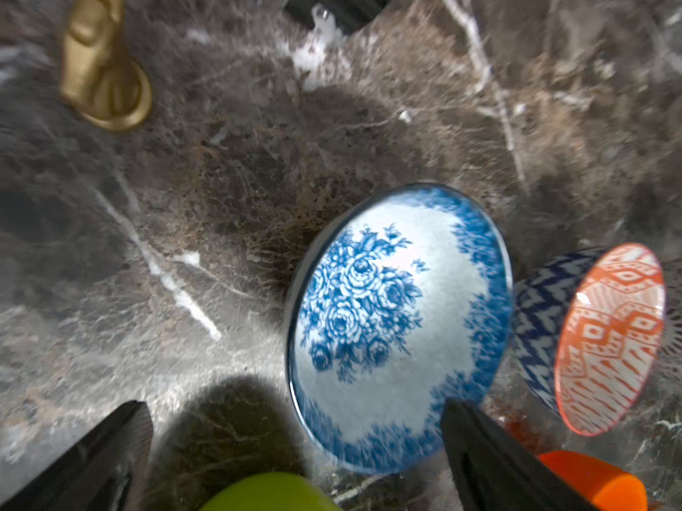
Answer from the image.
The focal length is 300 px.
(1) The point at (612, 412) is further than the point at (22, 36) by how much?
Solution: 148 mm
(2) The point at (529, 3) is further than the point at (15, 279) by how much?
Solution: 118 mm
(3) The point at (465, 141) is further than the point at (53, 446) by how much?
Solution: 93 mm
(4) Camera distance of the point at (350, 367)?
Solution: 168 mm
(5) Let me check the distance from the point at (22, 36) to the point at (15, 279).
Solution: 87 mm
